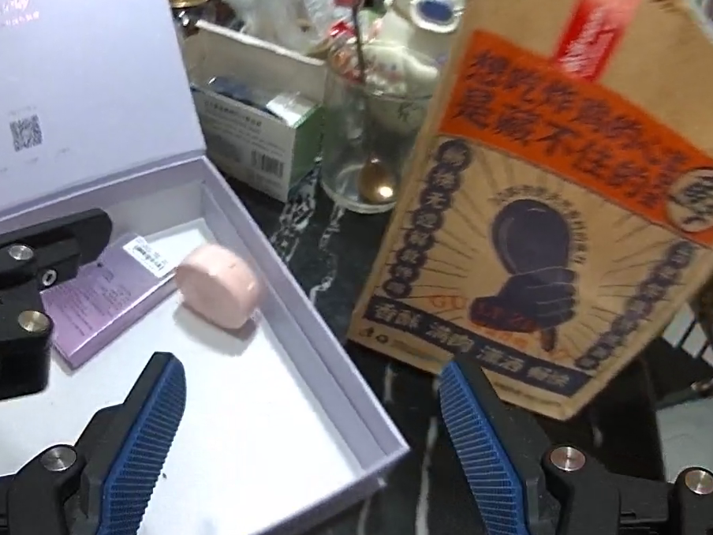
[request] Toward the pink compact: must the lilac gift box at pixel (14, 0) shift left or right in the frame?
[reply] right
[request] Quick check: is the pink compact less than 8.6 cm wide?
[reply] yes
